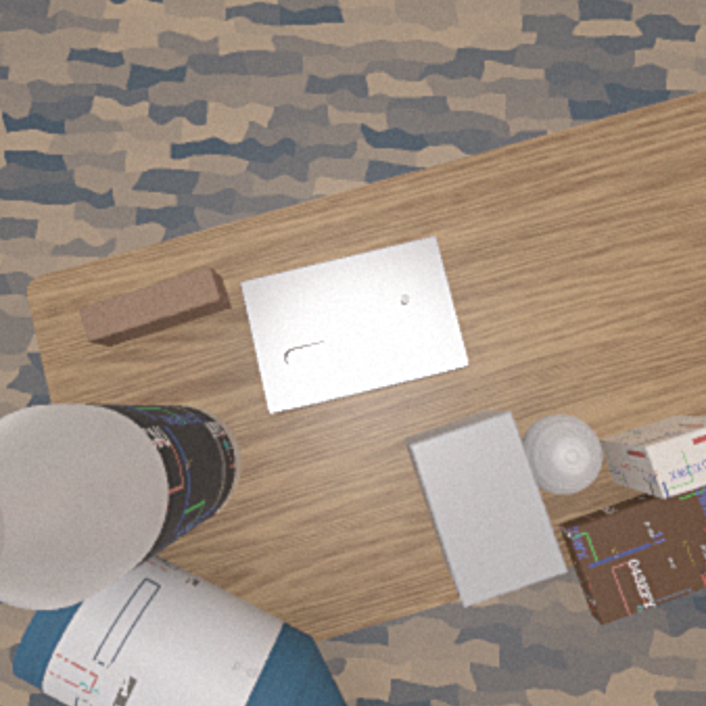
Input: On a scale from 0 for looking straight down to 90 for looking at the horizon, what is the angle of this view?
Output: 5°
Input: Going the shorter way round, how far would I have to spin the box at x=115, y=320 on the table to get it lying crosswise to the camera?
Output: 18°
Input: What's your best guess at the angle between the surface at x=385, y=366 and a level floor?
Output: 0°
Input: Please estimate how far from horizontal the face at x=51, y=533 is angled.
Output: 65°
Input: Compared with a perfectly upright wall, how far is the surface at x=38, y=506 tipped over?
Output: 25°
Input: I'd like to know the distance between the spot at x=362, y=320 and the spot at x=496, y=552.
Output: 0.13 m
